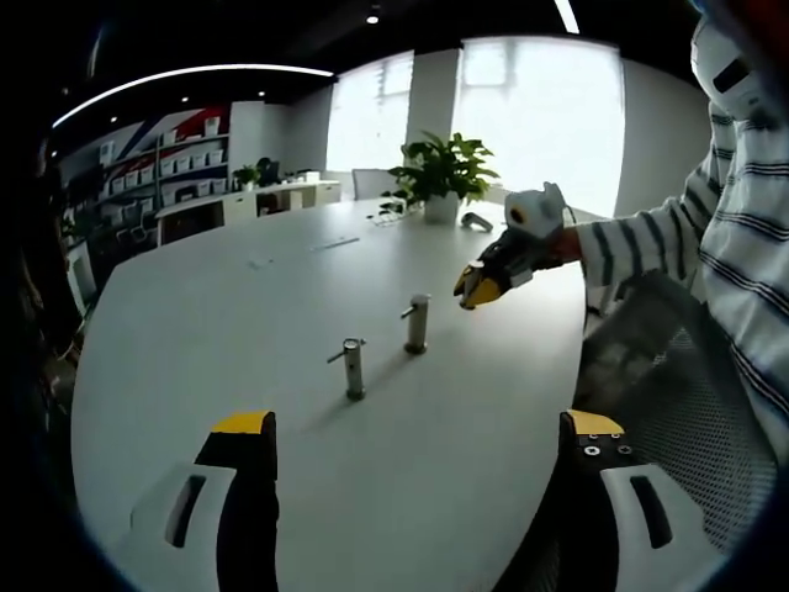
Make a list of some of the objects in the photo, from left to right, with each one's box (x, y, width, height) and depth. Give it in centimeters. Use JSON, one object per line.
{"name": "white desk", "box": [72, 201, 512, 391], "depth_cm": 20.3}
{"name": "green potted plant", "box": [233, 165, 27, 26], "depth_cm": 243.8}
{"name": "metal cylinder with pin", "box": [327, 338, 39, 63], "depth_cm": 20.1}
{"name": "gray office chair", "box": [351, 169, 48, 32], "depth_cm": 168.2}
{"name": "green potted plant", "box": [382, 132, 117, 92], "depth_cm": 86.8}
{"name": "metal cylinder with pin", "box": [401, 294, 29, 61], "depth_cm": 29.0}

